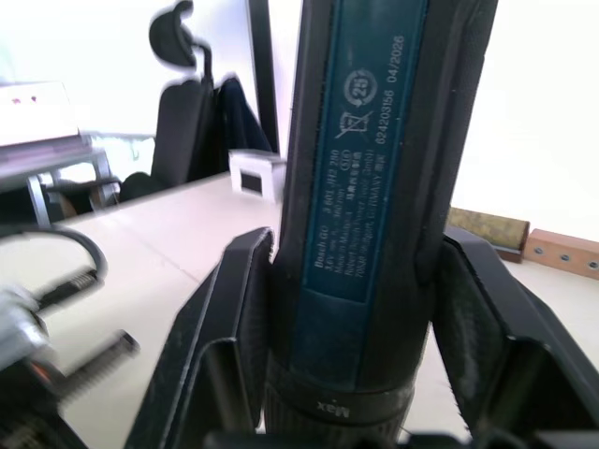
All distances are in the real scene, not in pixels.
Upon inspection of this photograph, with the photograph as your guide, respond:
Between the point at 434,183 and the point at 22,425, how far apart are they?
17.9 centimetres

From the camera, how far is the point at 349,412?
0.265ft

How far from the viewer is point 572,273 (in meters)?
0.46

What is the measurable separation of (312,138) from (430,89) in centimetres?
2.2

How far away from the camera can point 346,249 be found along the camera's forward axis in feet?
0.23

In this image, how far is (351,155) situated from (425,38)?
23 mm

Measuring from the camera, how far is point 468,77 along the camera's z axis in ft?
0.21

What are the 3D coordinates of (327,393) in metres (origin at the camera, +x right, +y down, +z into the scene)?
(0.007, 0.038, 0.081)

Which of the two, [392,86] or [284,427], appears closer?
[392,86]

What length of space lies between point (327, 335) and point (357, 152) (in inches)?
1.51

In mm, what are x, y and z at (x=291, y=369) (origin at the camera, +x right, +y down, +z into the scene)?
(-1, 34, 84)

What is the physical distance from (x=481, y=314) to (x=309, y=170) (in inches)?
1.57

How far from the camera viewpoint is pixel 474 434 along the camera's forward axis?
6.4cm

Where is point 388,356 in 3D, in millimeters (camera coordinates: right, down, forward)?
(20, 29, 78)

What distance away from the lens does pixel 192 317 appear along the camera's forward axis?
0.209 ft

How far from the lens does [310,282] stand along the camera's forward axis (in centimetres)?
7.5

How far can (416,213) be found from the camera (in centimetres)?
6.8

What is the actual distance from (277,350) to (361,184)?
0.04 m

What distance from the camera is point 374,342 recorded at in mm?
76
